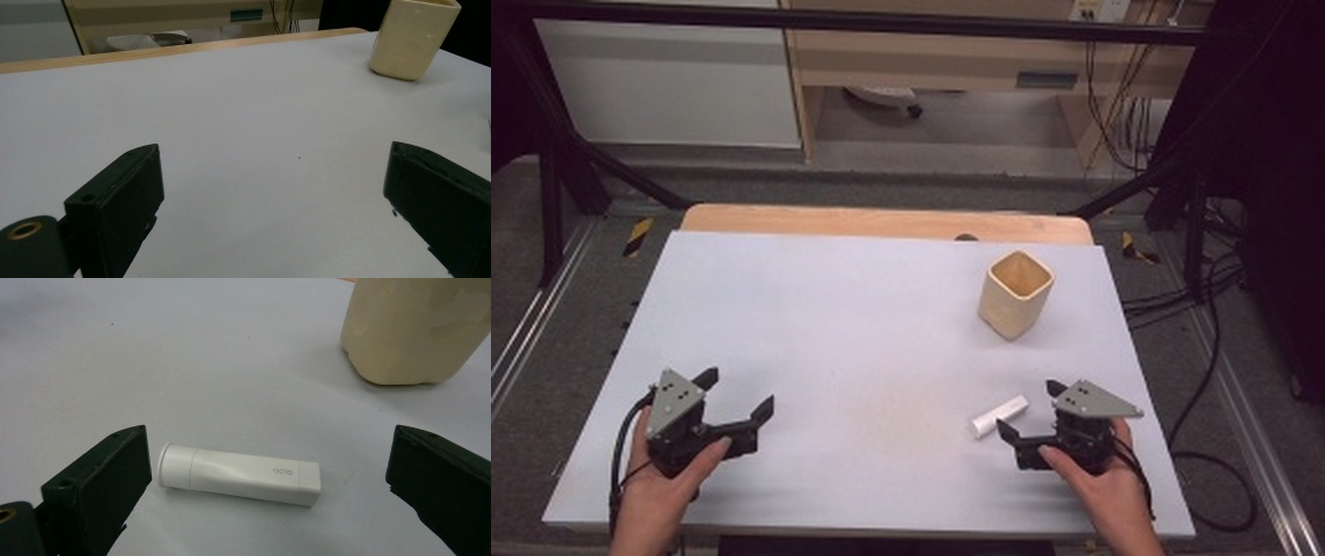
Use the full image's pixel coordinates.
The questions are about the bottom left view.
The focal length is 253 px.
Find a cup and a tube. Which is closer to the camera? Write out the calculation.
Cup: at (417, 330), depth ≈ 16.6 cm
Tube: at (241, 474), depth ≈ 13.4 cm
Comparison: 13.4 < 16.6
Closer: tube
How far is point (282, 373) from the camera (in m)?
0.23
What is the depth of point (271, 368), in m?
0.23
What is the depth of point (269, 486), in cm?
13.2
